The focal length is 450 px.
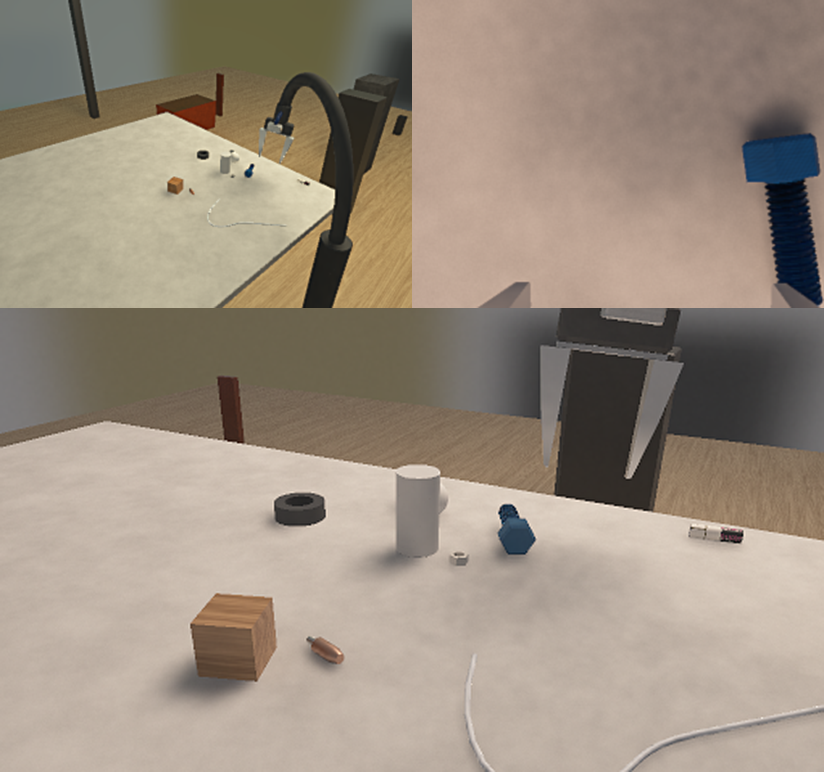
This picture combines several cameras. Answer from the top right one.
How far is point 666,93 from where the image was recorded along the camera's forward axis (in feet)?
0.711

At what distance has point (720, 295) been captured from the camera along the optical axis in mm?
217

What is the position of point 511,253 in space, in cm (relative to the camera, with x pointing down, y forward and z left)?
(4.6, 21.5, 4.9)

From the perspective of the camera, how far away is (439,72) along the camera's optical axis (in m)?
0.215

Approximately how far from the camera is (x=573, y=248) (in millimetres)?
216

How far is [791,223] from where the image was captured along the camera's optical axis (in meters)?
0.195

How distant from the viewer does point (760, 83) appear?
0.218 meters

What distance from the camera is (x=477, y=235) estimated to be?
21.5 centimetres

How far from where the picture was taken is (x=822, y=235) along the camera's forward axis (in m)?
0.218

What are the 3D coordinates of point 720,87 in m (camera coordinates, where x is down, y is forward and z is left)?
(-0.033, 0.217, -0.051)

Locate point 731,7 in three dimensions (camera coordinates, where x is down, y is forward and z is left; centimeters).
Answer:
(-7.3, 21.7, -5.7)

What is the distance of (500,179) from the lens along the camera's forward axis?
21.5 centimetres
